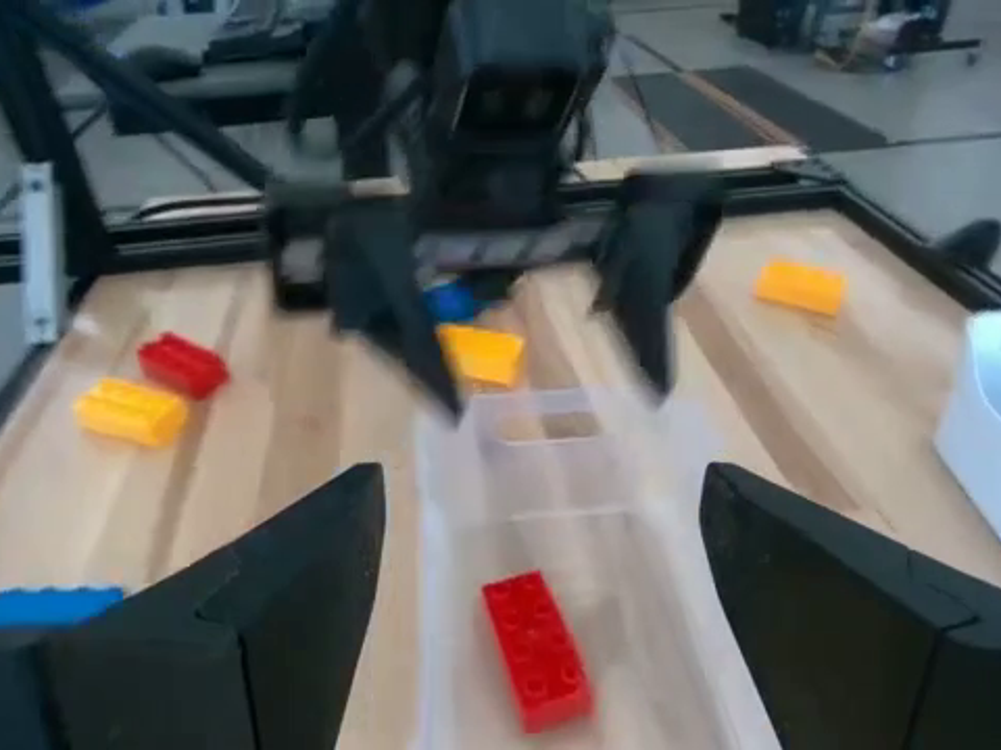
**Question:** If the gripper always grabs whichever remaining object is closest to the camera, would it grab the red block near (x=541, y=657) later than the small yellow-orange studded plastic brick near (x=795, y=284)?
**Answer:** No

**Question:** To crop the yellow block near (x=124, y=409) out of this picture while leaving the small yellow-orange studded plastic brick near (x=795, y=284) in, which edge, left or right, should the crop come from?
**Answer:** Left

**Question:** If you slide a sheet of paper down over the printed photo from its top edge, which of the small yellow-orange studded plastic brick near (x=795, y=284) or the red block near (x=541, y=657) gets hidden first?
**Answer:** The small yellow-orange studded plastic brick

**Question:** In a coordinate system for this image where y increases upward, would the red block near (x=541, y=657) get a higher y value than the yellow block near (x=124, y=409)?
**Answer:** No

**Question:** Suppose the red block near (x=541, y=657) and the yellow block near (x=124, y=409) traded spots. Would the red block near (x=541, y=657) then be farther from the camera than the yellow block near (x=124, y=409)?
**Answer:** Yes

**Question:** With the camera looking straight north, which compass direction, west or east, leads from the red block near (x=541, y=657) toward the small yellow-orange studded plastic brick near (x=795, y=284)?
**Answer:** East

